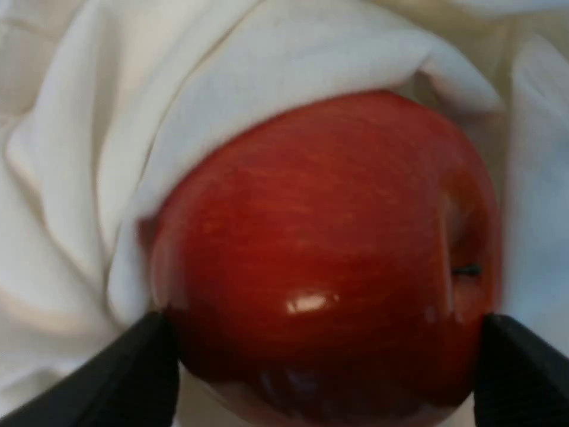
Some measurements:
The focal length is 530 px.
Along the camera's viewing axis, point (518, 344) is 3.8 inches out.
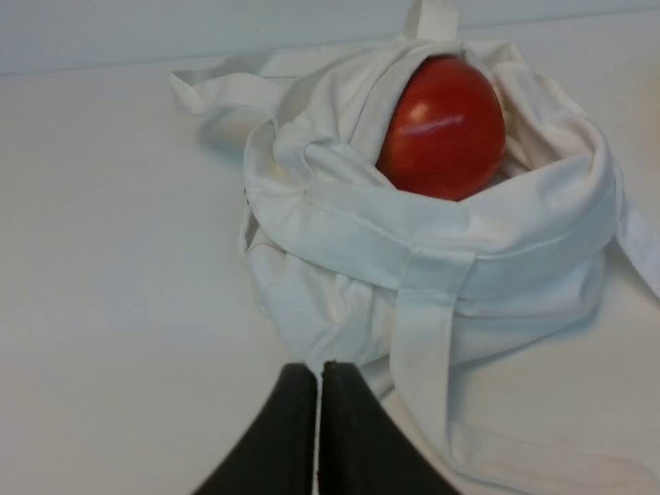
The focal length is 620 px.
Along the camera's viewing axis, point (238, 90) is 14.2 inches out.
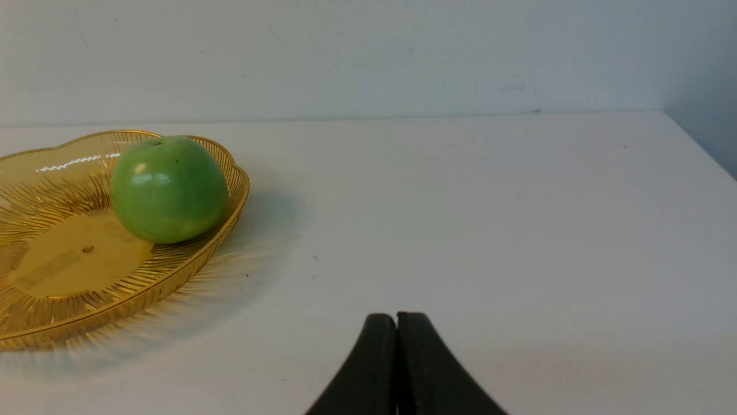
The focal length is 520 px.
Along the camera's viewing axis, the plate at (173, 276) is 13.0 inches out.
